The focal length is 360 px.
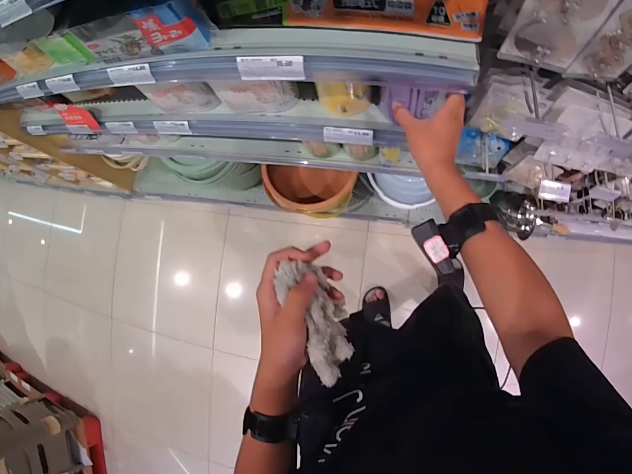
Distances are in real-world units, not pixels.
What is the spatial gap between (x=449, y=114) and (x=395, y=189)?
0.629 m

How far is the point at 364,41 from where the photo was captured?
0.397 meters

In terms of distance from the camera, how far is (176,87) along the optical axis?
57.2cm

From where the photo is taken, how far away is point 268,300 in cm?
35.1

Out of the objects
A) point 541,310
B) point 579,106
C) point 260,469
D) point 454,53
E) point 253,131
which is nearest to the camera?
point 541,310

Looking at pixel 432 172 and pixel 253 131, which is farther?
pixel 253 131

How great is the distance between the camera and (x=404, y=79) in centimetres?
50.0

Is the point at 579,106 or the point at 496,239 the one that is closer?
the point at 496,239

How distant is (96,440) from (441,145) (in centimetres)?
209.4

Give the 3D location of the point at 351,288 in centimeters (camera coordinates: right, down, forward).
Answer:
(14.0, 20.9, 143.8)

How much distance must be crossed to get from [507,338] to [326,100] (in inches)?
18.86

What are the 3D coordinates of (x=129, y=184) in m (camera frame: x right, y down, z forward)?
(-0.804, -0.206, 1.379)

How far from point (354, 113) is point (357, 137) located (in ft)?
0.146

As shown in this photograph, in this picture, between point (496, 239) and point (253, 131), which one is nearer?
point (496, 239)

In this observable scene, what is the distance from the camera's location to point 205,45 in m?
0.425

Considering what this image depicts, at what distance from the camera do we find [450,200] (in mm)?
402

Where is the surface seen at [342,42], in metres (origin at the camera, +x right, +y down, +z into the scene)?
(0.031, -0.245, 0.404)

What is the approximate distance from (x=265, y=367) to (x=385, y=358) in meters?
0.226

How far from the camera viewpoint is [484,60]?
488 millimetres

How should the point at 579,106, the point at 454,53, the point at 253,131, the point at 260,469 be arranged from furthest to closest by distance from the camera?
the point at 253,131 → the point at 579,106 → the point at 454,53 → the point at 260,469

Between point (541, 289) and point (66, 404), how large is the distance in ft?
7.508

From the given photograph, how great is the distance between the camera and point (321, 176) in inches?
52.24

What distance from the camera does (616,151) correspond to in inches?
19.17
